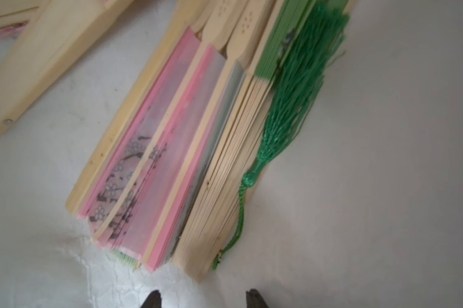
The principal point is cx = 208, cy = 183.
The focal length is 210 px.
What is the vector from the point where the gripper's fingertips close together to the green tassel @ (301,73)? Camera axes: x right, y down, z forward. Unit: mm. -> [45, -99, 2]
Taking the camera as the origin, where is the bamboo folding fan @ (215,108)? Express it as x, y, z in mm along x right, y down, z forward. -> [5, -34, 100]
